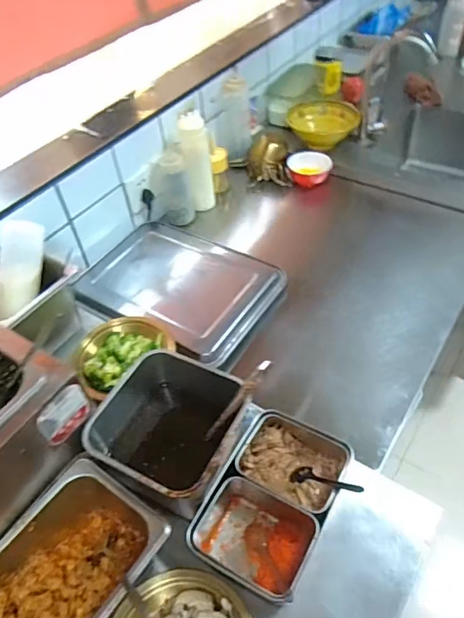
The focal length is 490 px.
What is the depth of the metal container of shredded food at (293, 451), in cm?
68.8
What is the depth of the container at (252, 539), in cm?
62.7
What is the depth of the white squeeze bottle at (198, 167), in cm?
112.9
